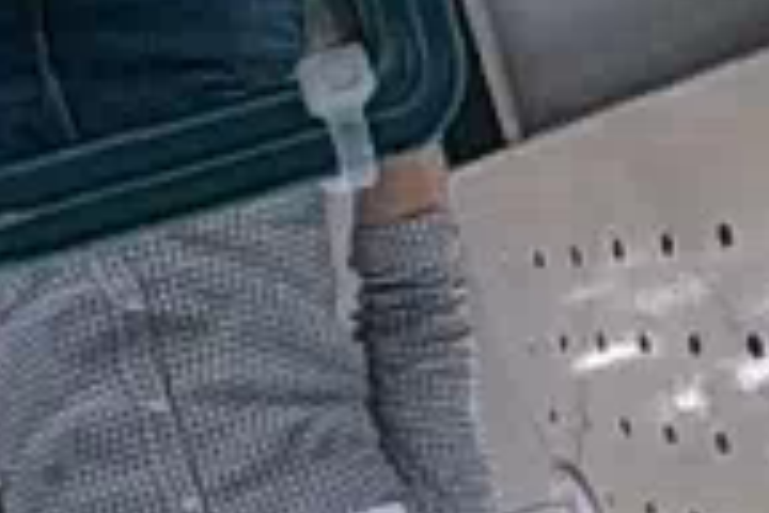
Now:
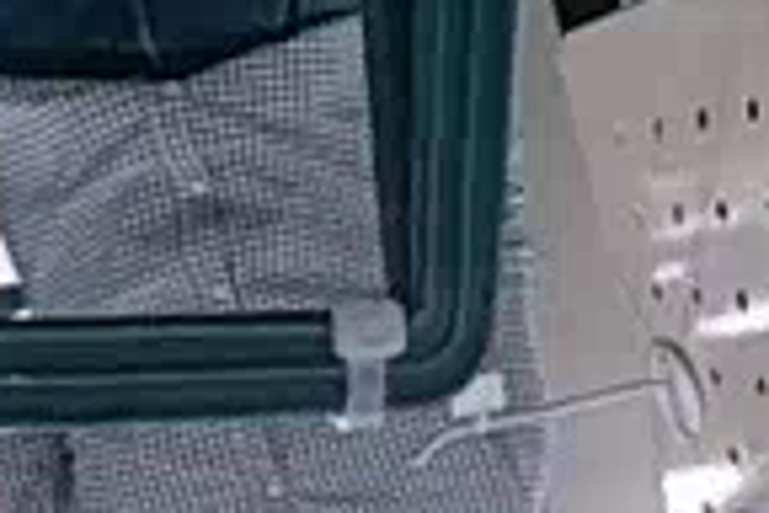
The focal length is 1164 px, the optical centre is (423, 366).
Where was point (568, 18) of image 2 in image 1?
[459, 152]
